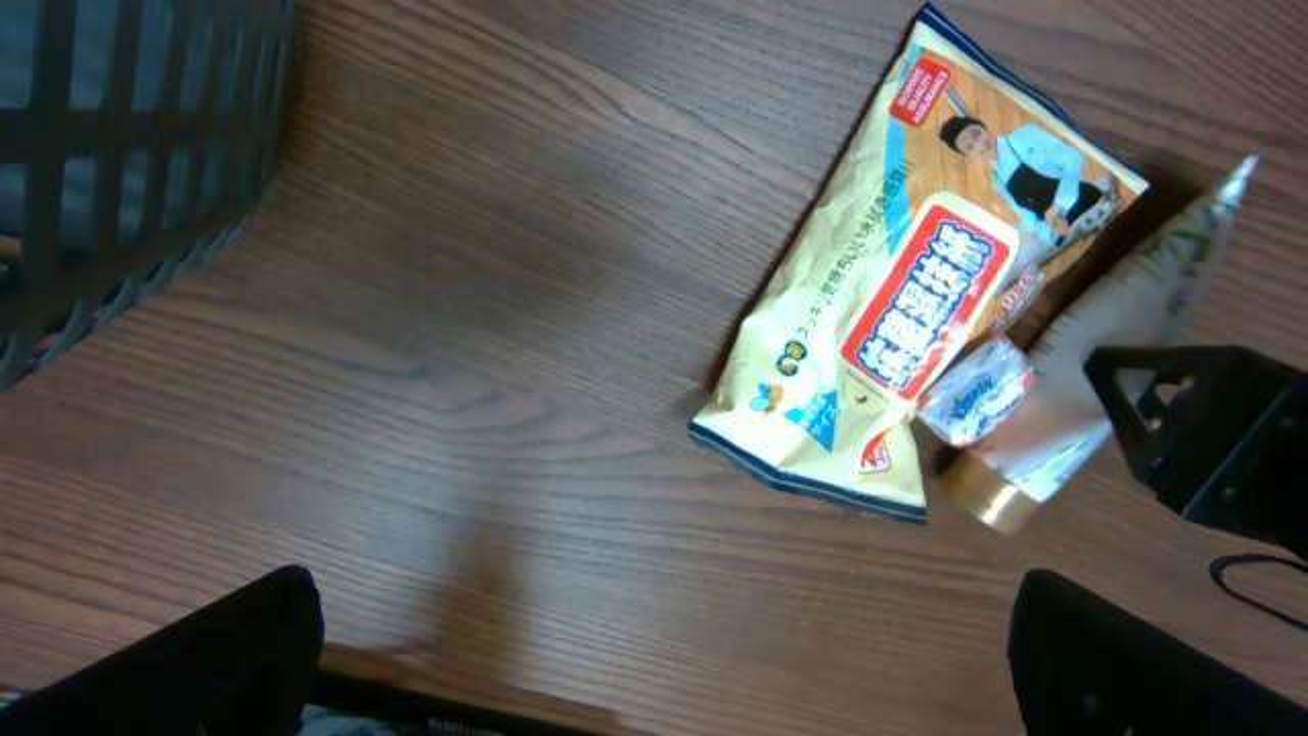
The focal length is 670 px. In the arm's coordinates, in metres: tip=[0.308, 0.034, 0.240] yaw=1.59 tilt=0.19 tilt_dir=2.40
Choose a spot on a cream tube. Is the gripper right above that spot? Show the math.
Cream tube: at (1133, 309)
Going straight down, the gripper lands at: (590, 279)
Gap right in the image ≈ 0.278 m
Gap up in the image ≈ -0.012 m
Image right, in the arm's axes = (cos(yaw), sin(yaw)) = (cos(1.59), sin(1.59)) = (-0.019, 1.000)
Image up, in the arm's axes = (-sin(yaw), cos(yaw)) = (-1.000, -0.019)
Move = gap right × image right + gap up × image up = 0.278 × (-0.019, 1.000) + (-0.012) × (-1.000, -0.019) = (0.007, 0.278) m
New position = tip + move = (0.308, 0.034) + (0.007, 0.278) = (0.315, 0.312) m
Distance to move = √(0.007² + 0.278²) = 0.278 m
Lined up (within 0.02 m)? 0.278 ≥ 0.02, so no
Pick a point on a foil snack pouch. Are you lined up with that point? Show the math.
Foil snack pouch: at (973, 195)
Going straight down, the gripper lands at: (590, 279)
Gap right in the image ≈ 0.185 m
Gap up in the image ≈ 0.043 m
Image right, in the arm's axes = (cos(yaw), sin(yaw)) = (cos(1.59), sin(1.59)) = (-0.019, 1.000)
Image up, in the arm's axes = (-sin(yaw), cos(yaw)) = (-1.000, -0.019)
Move = gap right × image right + gap up × image up = 0.185 × (-0.019, 1.000) + 0.043 × (-1.000, -0.019) = (-0.047, 0.184) m
New position = tip + move = (0.308, 0.034) + (-0.047, 0.184) = (0.261, 0.218) m
Distance to move = √((-0.047)² + 0.184²) = 0.190 m
Lined up (within 0.02 m)? 0.190 ≥ 0.02, so no
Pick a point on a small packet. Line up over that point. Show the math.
Small packet: at (973, 397)
Going straight down, the gripper lands at: (590, 279)
Gap right in the image ≈ 0.194 m
Gap up in the image ≈ -0.057 m
Image right, in the arm's axes = (cos(yaw), sin(yaw)) = (cos(1.59), sin(1.59)) = (-0.019, 1.000)
Image up, in the arm's axes = (-sin(yaw), cos(yaw)) = (-1.000, -0.019)
Move = gap right × image right + gap up × image up = 0.194 × (-0.019, 1.000) + (-0.057) × (-1.000, -0.019) = (0.053, 0.195) m
New position = tip + move = (0.308, 0.034) + (0.053, 0.195) = (0.361, 0.229) m
Distance to move = √(0.053² + 0.195²) = 0.202 m
Lined up before the move (within 0.02 m)? 0.202 ≥ 0.02, so no
